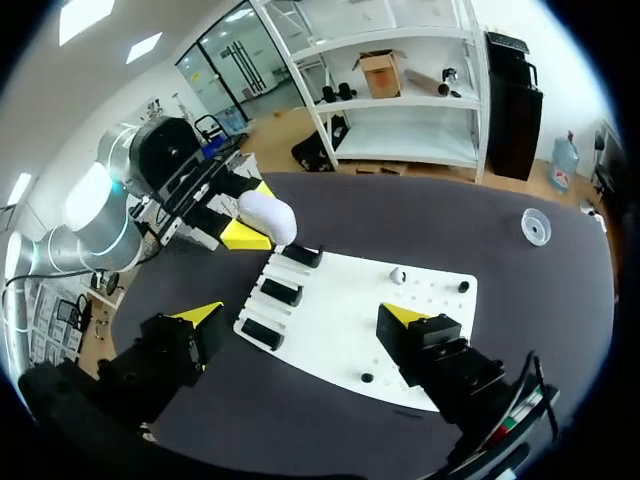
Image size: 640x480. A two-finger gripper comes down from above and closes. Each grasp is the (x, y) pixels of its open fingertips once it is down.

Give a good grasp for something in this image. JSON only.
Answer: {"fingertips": [[381, 286], [410, 281]]}

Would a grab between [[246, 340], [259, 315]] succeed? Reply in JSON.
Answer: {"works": true}

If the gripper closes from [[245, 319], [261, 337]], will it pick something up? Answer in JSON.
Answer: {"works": false, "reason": "finger_hits_object"}

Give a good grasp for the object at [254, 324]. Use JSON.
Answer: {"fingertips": [[260, 350], [275, 322]]}

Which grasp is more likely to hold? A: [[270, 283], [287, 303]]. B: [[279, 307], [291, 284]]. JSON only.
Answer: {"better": "B", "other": "finger_hits_object"}

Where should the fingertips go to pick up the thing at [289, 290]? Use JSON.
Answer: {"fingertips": [[279, 310], [292, 282]]}

